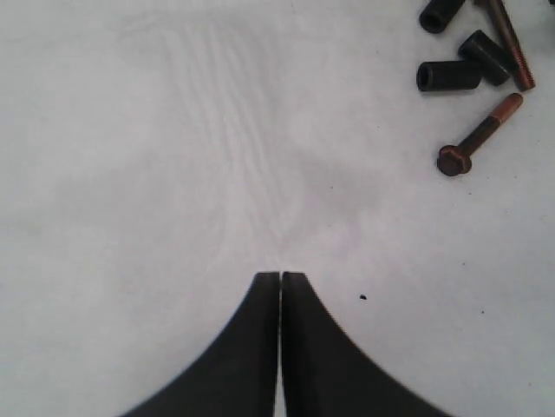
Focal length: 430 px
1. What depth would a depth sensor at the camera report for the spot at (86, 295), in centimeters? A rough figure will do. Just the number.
22
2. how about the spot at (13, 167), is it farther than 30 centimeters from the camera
nope
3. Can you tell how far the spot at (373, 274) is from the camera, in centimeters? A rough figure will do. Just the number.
25
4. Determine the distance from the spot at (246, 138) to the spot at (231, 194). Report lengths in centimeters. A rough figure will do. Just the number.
3
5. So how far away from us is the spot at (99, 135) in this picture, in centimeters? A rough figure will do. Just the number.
24
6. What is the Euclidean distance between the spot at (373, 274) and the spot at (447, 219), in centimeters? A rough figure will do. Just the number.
6
